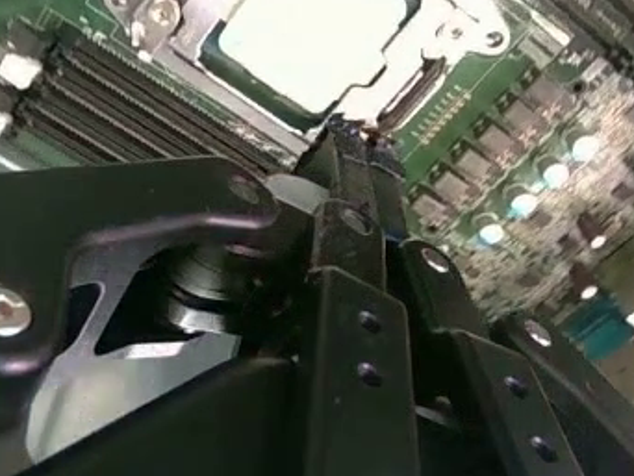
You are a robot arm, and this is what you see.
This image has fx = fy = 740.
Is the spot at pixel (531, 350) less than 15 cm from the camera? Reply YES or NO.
YES
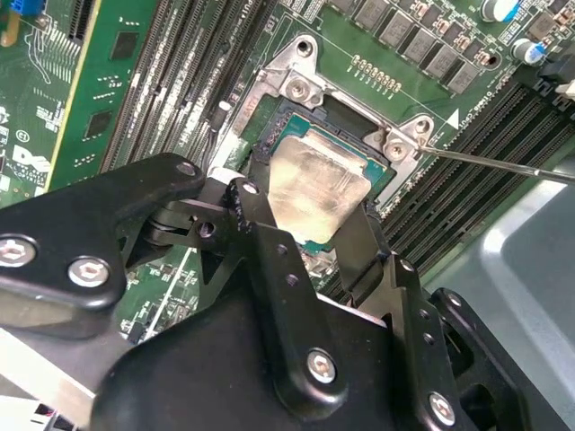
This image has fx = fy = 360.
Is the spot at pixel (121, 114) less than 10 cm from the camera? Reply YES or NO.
NO
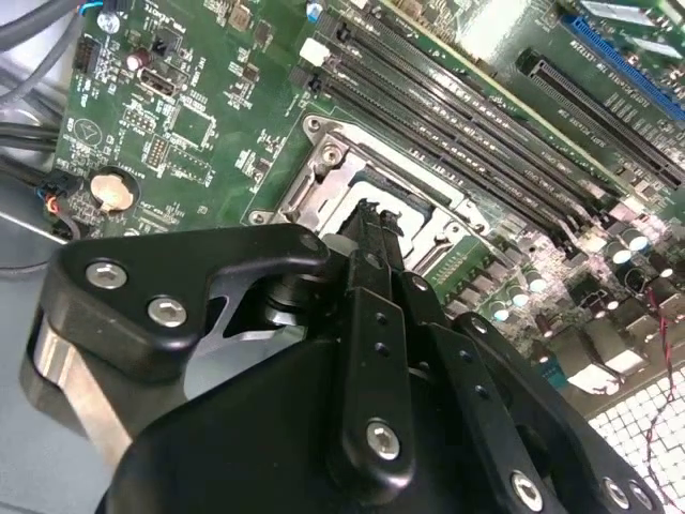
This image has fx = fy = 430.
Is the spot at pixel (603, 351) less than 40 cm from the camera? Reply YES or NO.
YES
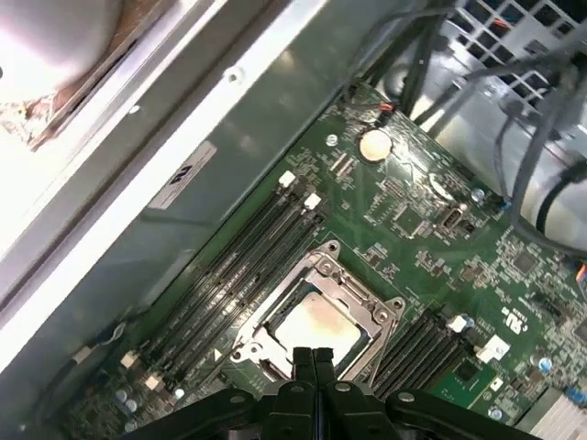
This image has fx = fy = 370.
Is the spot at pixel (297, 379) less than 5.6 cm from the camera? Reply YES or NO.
NO
